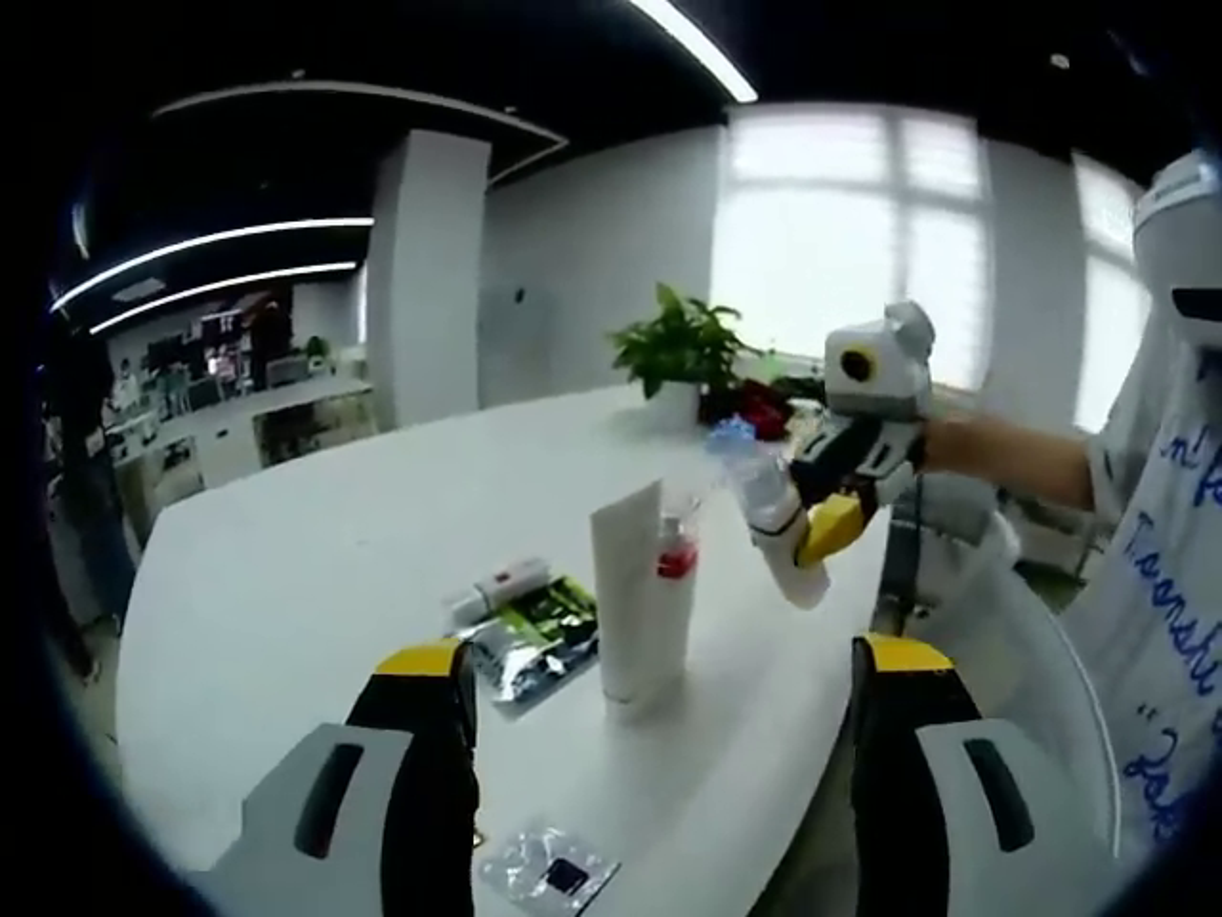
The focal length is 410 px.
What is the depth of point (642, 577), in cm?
23.3
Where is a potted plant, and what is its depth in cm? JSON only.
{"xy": [680, 352], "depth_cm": 94.8}
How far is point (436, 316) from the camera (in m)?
2.325
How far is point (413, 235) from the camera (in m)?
1.940
